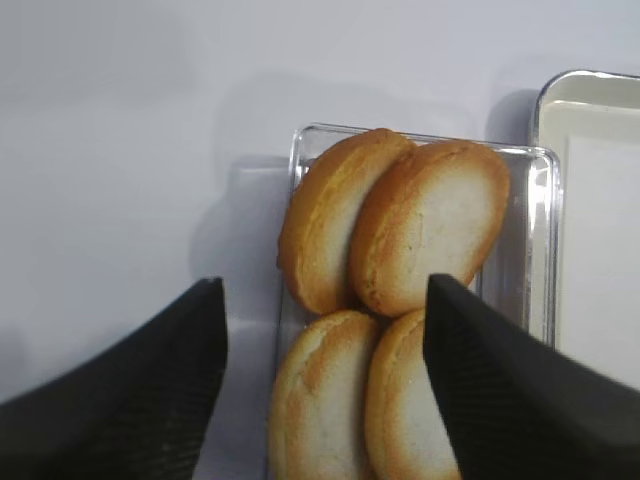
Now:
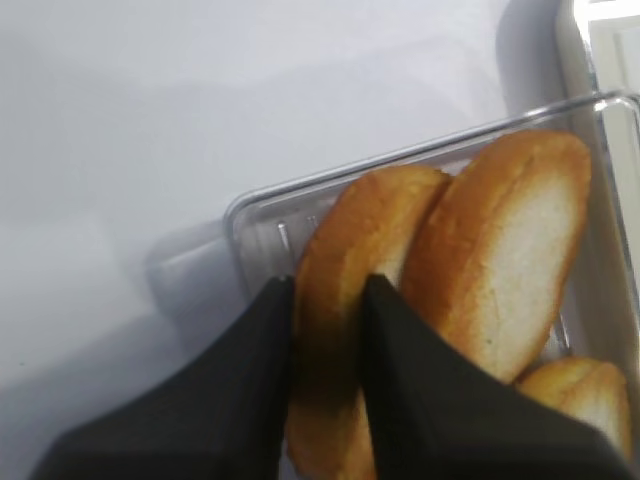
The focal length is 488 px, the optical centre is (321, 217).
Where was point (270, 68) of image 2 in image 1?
[346, 84]
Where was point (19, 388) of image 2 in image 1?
[129, 209]
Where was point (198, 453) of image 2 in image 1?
on the gripper
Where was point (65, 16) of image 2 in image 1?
[246, 20]
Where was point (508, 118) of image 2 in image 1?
hidden
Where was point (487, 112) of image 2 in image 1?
hidden
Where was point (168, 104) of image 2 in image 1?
[281, 83]
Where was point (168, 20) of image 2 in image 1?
[300, 40]
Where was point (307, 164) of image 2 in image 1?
hidden
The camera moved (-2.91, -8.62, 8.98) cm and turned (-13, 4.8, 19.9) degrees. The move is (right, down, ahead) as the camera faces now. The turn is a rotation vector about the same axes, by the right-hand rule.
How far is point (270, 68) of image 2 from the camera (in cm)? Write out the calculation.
Same point in image 1: (346, 84)
Lens distortion: small
Without the rotation = (346, 84) rotated by (13, -4.8, -19.9) degrees = (234, -37)
Disparity in y = -37 − 68 = -105 px
Pixels from centre = -37 − 217 = -254 px
Depth = (focal length × move down − pixels from centre × move ahead) ÷ disparity = (488 × (-8.62) − (-254) × 8.98) ÷ (-105) = (-4206.56 − (-2280.92)) ÷ (-105) = -1925.64 ÷ (-105) = 18.3 cm
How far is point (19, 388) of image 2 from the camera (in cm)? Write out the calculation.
Same point in image 1: (129, 209)
Lens distortion: small
Without the rotation = (129, 209) rotated by (13, -4.8, -19.9) degrees = (67, 174)
Disparity in y = 174 − 388 = -214 px
Pixels from centre = 174 − 217 = -43 px
Depth = (focal length × move down − pixels from centre × move ahead) ÷ disparity = (488 × (-8.62) − (-43) × 8.98) ÷ (-214) = (-4206.56 − (-386.14)) ÷ (-214) = -3820.42 ÷ (-214) = 17.9 cm
